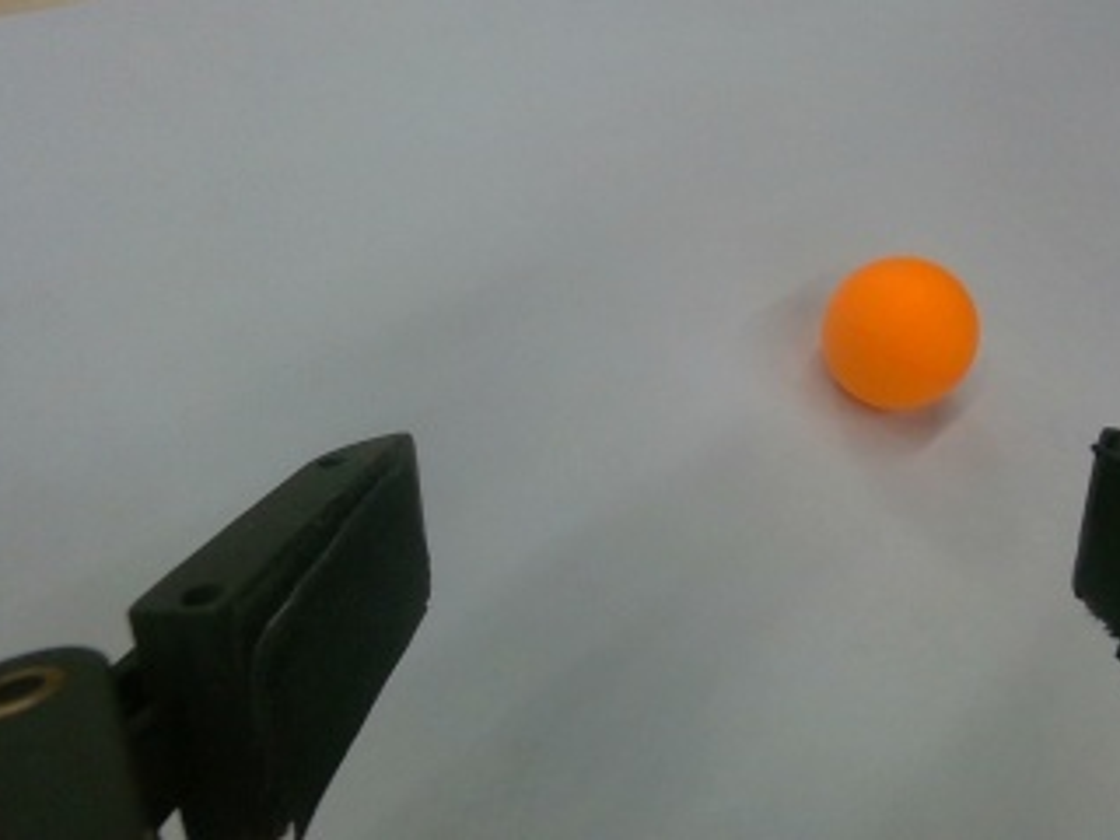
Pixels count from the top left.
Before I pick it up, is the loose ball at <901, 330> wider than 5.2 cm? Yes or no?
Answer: No.
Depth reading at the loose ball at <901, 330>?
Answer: 18.5 cm.
